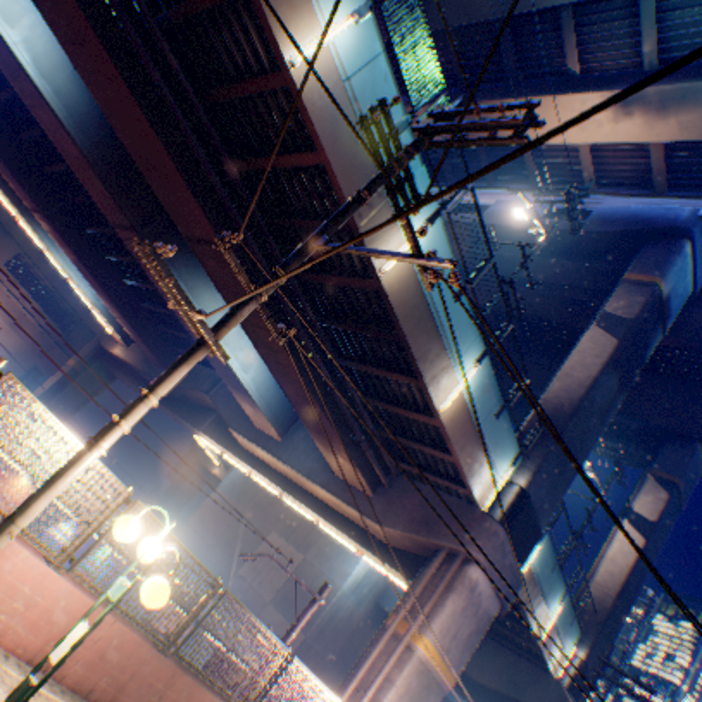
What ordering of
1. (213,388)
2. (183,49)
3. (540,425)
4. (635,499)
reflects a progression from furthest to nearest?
(635,499)
(213,388)
(540,425)
(183,49)

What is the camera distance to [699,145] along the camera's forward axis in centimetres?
2217

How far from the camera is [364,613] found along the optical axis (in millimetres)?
32312

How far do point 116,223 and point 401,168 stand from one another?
1360 cm

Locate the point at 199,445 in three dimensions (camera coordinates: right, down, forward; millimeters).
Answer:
(-13469, 8108, 47422)

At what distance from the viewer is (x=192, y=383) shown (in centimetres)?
2988

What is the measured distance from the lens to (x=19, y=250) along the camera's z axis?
140ft

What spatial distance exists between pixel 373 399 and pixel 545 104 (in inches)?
557

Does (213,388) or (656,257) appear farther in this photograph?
(213,388)

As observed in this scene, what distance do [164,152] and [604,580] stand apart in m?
29.7

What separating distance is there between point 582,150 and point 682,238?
5.63 m

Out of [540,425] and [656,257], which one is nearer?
[540,425]

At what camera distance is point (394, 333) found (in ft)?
47.9

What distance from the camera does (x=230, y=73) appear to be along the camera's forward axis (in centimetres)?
1121

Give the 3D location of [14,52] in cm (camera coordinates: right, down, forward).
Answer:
(-931, -827, 1356)

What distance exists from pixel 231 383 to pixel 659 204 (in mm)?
20982

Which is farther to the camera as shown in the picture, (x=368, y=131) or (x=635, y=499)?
(x=635, y=499)

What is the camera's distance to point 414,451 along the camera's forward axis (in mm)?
20109

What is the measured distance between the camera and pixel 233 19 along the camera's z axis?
10.2 m

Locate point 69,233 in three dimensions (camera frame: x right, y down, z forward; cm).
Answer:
(-1432, -598, 2592)

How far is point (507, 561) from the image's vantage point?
64.8 ft

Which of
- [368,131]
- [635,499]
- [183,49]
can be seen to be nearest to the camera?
[368,131]

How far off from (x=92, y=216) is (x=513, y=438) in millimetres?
21303
